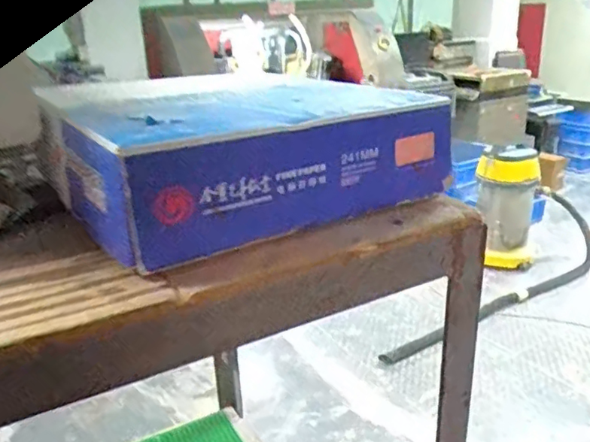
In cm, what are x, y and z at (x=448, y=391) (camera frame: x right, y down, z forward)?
(13.0, 14.5, 46.6)

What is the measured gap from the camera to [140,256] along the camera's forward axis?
31.5 cm

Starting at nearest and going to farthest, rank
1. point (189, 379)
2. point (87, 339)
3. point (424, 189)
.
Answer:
1. point (87, 339)
2. point (424, 189)
3. point (189, 379)

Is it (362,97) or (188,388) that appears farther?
(188,388)

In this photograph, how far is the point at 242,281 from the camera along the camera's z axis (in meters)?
0.330

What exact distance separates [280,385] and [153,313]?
238.6cm

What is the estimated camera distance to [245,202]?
1.135 feet

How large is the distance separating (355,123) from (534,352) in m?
2.637

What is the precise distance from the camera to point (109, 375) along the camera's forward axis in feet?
1.002

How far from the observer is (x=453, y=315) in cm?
44.3

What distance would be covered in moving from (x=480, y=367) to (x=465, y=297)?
2.236 metres

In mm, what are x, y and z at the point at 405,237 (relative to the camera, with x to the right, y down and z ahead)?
(78, 12, 386)

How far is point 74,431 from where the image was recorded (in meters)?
2.208

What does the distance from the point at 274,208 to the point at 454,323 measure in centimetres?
18.8

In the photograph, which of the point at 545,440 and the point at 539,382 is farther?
the point at 539,382

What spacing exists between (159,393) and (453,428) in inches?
79.78

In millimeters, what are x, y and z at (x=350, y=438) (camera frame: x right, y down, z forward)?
(215, 847, 2135)

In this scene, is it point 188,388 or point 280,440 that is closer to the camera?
point 280,440

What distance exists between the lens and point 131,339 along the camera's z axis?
0.994 ft

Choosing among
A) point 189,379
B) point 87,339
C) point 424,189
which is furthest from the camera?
point 189,379

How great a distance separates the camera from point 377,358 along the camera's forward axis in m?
2.616

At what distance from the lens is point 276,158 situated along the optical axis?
0.350 meters

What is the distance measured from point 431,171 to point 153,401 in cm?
214.8
